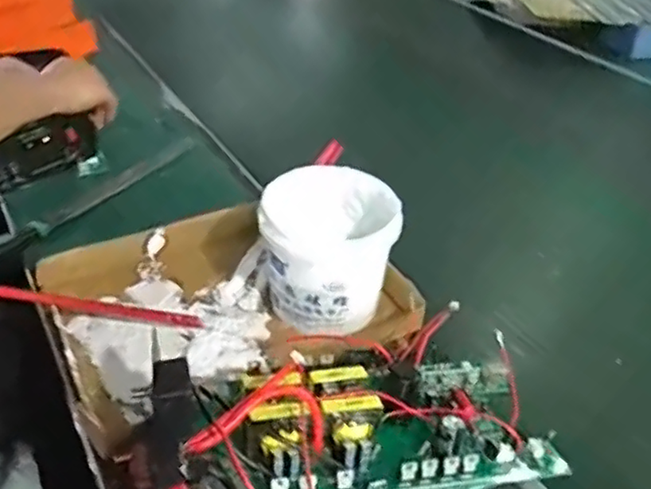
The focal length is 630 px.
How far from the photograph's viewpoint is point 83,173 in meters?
0.817

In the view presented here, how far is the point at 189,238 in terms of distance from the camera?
0.687 meters

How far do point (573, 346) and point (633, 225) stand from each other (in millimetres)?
288

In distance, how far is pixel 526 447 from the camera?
1.456 feet

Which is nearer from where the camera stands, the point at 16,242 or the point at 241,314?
the point at 241,314

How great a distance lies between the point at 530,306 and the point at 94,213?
3.425 ft

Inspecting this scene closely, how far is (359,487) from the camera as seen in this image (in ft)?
1.308

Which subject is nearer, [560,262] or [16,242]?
[16,242]

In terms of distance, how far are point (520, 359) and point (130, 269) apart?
1070 mm

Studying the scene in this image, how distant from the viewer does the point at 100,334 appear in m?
0.584

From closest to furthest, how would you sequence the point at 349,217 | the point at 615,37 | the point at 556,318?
1. the point at 349,217
2. the point at 615,37
3. the point at 556,318

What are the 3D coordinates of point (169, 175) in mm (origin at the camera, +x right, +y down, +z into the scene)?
(-200, -88, 807)

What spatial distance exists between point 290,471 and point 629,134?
1183mm

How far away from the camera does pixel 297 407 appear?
408mm

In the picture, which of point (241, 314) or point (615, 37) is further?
point (615, 37)

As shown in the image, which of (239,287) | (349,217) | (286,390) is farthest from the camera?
(239,287)

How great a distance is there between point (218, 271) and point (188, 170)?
0.183 meters

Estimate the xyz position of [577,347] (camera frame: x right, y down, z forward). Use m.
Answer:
(0.552, 0.226, 1.382)

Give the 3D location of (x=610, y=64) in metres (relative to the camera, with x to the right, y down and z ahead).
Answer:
(0.581, -0.366, 1.284)

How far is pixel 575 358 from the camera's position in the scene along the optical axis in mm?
1392

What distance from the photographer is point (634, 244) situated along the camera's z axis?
1.317 metres

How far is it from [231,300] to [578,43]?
1.041m

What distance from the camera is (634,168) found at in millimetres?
1310
